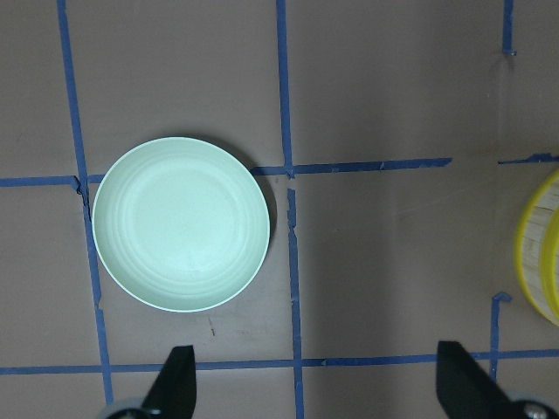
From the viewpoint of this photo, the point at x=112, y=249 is 18 inches away.
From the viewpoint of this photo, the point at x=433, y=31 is 17 inches away.
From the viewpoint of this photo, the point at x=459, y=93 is 18 inches away.
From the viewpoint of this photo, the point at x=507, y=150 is 18 inches away.
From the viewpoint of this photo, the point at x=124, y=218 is 18 inches away.
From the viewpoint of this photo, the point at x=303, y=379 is 20 inches away.
